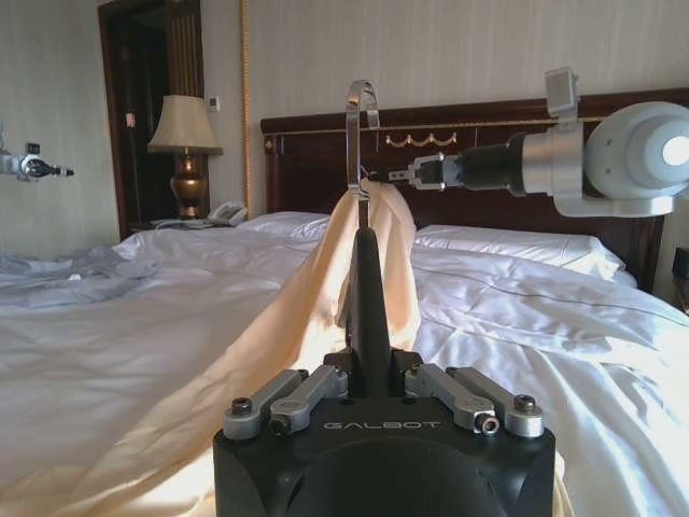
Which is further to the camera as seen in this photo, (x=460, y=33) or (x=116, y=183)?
(x=116, y=183)

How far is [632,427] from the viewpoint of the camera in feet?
1.697

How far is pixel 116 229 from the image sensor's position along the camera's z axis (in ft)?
11.645

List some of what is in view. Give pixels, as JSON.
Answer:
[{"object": "shirt", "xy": [303, 312]}]

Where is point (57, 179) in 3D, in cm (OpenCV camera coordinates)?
(-216.4, -63.1, 314.5)

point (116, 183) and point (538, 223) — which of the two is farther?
point (116, 183)

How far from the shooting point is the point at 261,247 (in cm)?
146.1

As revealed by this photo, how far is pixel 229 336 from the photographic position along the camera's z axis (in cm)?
78.0

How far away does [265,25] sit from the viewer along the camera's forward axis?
7.774 feet

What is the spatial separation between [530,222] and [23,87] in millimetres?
3365

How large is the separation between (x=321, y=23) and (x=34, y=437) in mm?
2242

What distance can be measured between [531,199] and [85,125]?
10.685 feet

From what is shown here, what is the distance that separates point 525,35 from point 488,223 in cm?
76.6

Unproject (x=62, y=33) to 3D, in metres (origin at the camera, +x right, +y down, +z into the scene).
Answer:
(-2.055, -1.662, 3.046)

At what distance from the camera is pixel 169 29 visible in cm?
276.9

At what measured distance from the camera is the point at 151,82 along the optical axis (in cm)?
345.0

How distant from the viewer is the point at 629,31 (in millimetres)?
1517
